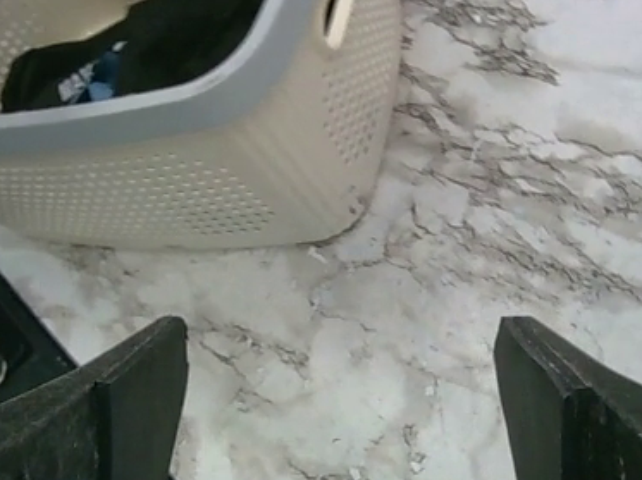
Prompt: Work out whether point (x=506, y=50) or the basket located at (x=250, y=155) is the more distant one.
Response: point (x=506, y=50)

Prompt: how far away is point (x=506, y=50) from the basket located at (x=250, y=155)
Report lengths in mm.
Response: 239 mm or so.

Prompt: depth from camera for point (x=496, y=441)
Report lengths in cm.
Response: Around 38.7 cm.

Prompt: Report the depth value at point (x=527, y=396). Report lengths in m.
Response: I'd say 0.123 m.

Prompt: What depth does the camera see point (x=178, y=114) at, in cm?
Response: It's roughly 32.5 cm from the lens.

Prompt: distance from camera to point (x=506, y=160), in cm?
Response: Maybe 46.0 cm.

